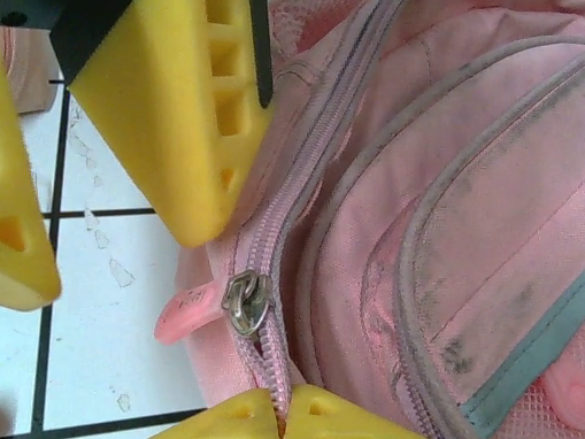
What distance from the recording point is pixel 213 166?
99mm

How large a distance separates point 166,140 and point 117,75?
22mm

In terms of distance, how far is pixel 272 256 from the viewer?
10.3 cm

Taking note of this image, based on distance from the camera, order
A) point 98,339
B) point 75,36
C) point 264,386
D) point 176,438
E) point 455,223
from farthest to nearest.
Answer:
point 98,339, point 455,223, point 75,36, point 264,386, point 176,438

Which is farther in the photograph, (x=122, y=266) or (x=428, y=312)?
(x=122, y=266)

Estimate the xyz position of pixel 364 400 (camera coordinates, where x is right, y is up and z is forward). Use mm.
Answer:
(20, -50, 123)

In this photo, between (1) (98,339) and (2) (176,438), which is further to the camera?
(1) (98,339)

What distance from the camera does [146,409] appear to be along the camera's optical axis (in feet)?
0.54

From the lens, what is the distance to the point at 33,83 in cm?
24.3

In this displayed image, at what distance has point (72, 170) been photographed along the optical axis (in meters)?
0.23

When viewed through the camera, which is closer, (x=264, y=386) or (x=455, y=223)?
(x=264, y=386)

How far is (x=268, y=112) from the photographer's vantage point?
11.4 centimetres

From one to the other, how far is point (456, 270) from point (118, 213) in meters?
0.15

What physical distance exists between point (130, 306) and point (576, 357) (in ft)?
0.53

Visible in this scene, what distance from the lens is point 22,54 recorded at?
9.44 inches

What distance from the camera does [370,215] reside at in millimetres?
148

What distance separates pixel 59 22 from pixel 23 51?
15.1 centimetres

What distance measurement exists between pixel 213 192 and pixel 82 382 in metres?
0.11

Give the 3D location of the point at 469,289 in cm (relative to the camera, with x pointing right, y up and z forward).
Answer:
(5.3, -2.1, 13.7)

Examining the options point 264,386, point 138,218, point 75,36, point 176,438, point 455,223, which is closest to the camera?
point 176,438

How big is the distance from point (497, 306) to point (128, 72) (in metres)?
0.12

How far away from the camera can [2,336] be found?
0.556 ft

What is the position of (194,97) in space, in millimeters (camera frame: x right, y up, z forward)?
(-20, 25, 95)
